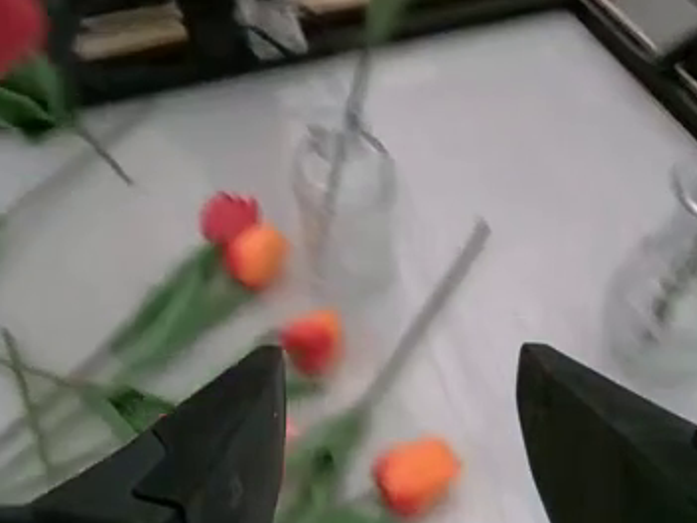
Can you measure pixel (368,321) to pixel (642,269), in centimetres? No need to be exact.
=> Looks like 17 centimetres.
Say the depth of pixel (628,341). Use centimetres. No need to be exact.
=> Its depth is about 37 centimetres.
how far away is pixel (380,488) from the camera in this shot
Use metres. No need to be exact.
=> About 0.33 metres.
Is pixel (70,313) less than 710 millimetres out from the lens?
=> Yes
